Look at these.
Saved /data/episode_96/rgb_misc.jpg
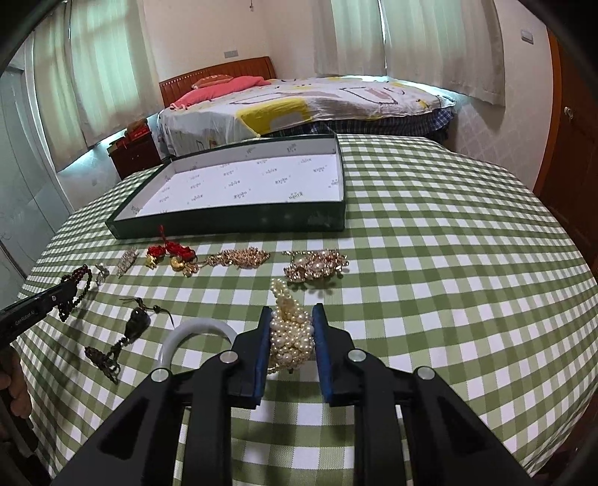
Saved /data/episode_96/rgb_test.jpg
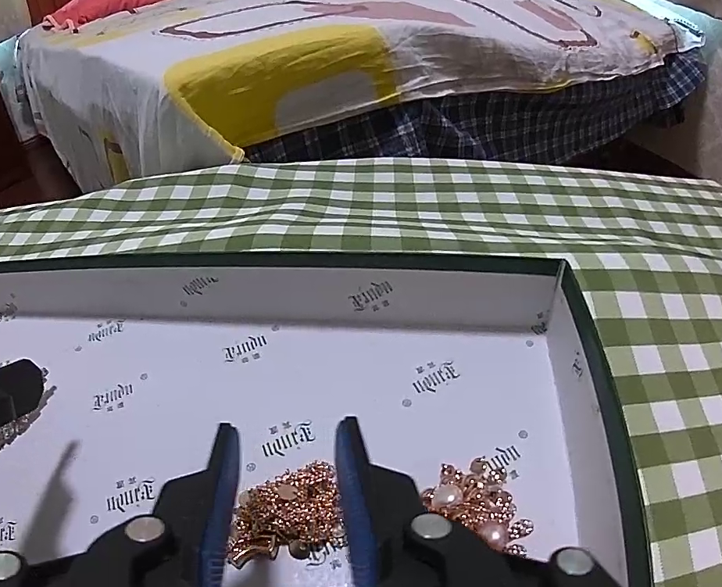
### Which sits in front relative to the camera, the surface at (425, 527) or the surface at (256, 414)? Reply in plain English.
It looks like the surface at (425, 527) is nearer.

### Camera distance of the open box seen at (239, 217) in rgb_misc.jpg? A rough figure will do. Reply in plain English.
Close to 9 inches.

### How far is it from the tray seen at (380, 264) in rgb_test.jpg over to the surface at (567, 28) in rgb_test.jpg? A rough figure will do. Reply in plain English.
It's about 32 inches.

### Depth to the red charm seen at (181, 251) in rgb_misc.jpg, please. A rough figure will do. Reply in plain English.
9 inches from the camera.

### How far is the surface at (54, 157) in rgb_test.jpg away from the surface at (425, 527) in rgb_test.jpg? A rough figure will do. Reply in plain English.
The distance is about 89 inches.

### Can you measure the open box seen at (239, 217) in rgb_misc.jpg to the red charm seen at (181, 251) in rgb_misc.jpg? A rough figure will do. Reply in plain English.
approx 3 inches

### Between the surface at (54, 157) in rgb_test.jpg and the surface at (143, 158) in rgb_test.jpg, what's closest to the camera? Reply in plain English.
The surface at (143, 158) in rgb_test.jpg, I think.

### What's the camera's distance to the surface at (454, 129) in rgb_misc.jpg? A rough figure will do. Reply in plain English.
Around 43 inches.

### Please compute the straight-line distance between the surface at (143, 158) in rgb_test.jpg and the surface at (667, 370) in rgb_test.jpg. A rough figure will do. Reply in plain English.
16 inches

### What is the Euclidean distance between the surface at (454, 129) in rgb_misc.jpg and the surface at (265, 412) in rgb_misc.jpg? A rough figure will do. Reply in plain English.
Approximately 70 inches.

